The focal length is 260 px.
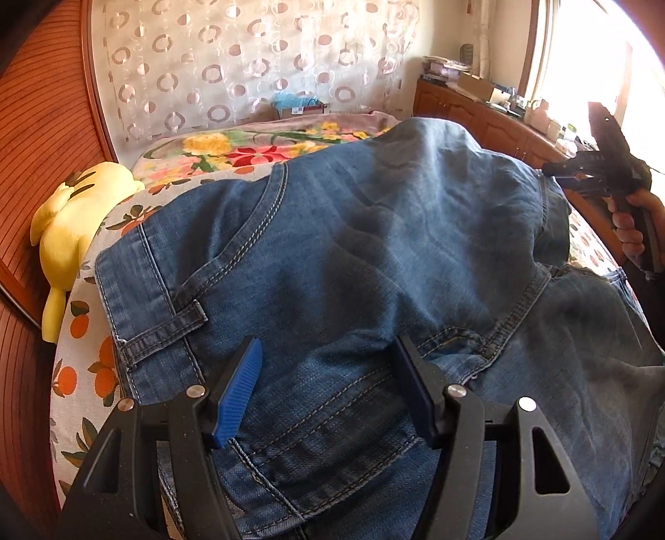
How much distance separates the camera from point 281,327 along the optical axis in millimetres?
120

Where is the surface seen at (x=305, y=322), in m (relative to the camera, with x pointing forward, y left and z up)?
(0.120, 0.010, -0.020)

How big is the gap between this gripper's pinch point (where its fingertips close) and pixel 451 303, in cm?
7.4

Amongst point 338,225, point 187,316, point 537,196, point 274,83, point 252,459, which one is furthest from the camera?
point 274,83

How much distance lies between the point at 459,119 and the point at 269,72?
1366 millimetres

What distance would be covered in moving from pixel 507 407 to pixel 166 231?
0.20m

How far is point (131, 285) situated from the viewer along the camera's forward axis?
0.12m

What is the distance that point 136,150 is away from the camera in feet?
4.44

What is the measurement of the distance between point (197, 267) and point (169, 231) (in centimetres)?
4.1

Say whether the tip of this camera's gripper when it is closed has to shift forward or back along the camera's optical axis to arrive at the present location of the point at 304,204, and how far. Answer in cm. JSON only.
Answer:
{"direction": "forward", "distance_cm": 3.2}

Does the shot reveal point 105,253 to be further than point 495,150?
No

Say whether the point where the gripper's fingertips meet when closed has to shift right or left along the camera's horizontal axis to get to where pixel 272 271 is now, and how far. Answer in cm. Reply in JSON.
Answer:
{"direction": "left", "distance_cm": 2.8}

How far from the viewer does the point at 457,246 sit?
158mm

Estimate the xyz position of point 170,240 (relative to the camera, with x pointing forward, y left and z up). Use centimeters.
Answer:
(14.2, 10.0, 2.5)

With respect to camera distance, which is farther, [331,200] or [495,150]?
[495,150]

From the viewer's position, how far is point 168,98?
117.6 centimetres

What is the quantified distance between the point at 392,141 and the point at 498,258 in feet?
0.52

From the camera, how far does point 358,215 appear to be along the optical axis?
6.26 inches

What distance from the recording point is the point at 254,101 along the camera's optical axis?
4.743 feet

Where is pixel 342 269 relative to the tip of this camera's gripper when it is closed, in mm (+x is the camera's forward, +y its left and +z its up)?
(2, -9, 40)

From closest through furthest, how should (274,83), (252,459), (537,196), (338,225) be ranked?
(252,459) → (338,225) → (537,196) → (274,83)

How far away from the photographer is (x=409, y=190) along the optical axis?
17.0 centimetres

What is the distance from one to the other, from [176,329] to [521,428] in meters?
0.15

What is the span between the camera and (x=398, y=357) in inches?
3.96

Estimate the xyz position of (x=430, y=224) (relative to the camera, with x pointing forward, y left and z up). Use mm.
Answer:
(165, -73, 39)

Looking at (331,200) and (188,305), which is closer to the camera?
(188,305)

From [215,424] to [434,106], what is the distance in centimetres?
222.0
